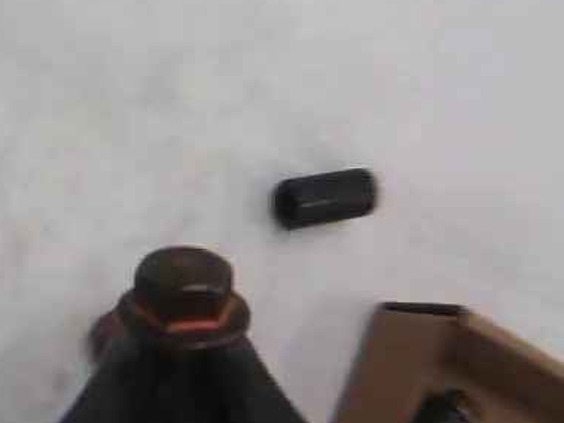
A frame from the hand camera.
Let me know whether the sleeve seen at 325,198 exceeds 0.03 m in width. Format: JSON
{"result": false}
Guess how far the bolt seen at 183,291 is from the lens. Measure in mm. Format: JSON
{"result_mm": 100}
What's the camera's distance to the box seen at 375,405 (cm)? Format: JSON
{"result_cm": 24.7}
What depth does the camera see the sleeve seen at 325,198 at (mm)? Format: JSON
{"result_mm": 242}
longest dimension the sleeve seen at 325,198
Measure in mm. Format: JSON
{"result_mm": 37}
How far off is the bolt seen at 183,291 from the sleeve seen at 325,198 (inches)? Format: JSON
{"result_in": 5.9}
